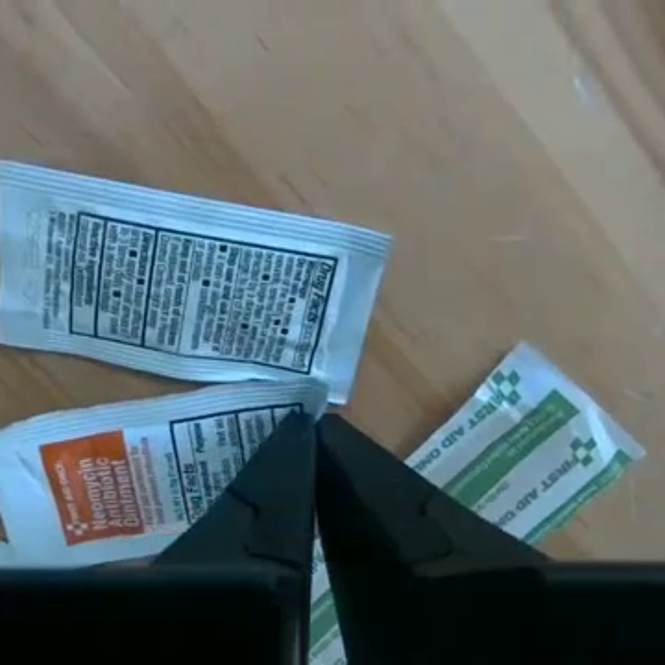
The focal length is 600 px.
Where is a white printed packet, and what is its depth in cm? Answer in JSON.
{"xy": [174, 285], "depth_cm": 9.8}
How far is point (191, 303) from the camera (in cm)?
9.9
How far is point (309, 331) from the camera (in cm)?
10.0
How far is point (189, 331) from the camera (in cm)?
10.0
